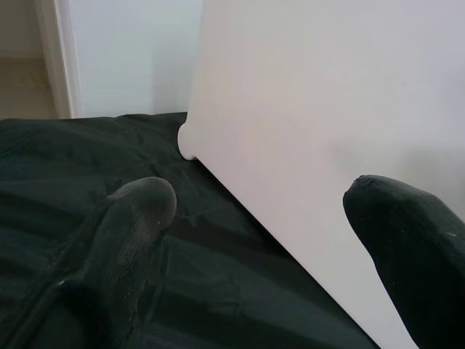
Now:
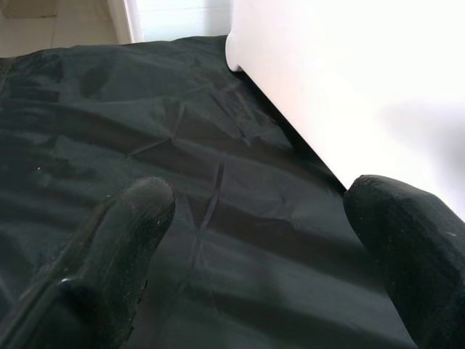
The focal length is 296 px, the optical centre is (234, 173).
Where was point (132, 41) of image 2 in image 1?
[72, 116]
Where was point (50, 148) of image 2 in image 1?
out of view
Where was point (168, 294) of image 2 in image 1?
out of view
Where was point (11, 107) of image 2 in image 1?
out of view
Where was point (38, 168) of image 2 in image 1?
out of view
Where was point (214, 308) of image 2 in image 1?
out of view
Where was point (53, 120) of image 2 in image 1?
out of view
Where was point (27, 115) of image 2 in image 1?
out of view
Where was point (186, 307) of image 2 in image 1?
out of view
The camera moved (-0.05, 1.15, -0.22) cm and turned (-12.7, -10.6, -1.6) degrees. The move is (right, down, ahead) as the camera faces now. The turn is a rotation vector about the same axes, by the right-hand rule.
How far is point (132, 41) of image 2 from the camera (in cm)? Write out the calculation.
Same point in image 1: (72, 116)
Lens distortion: small
Without the rotation = (72, 116) rotated by (12.7, 10.6, 1.6) degrees = (132, 47)
Shift in y = 47 − 41 = 6 px, too small to triangulate
Estimated depth ≈ 51.5 cm
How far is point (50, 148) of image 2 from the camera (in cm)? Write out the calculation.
Same point in image 1: out of view, so can't triangulate
Estimated depth ≈ 28.4 cm
